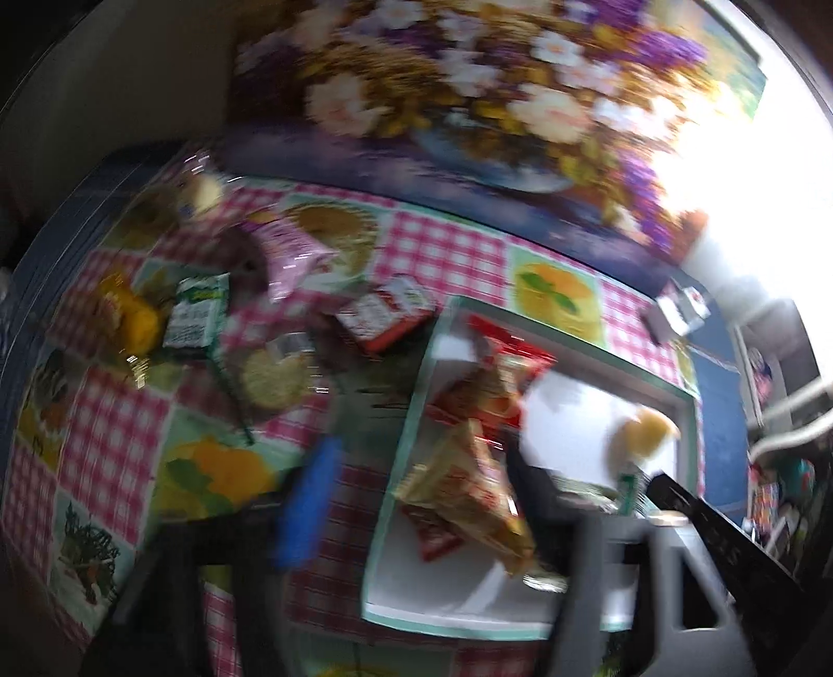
2 centimetres: is the red-and-white packet at (385, 312) wider than that?

Yes

please estimate depth for the green packet at (198, 312)
(in centimeters) Round it. Say it as you would aloud.

Twenty centimetres

Of the red-and-white packet at (385, 312) and the yellow-orange packet at (468, 494), which has the smaller depth?

The yellow-orange packet

what's the real distance the yellow-orange packet at (468, 494) to the green packet at (198, 312)
(in centimeters) Round it. Say it as you would aloud.

Twenty-three centimetres

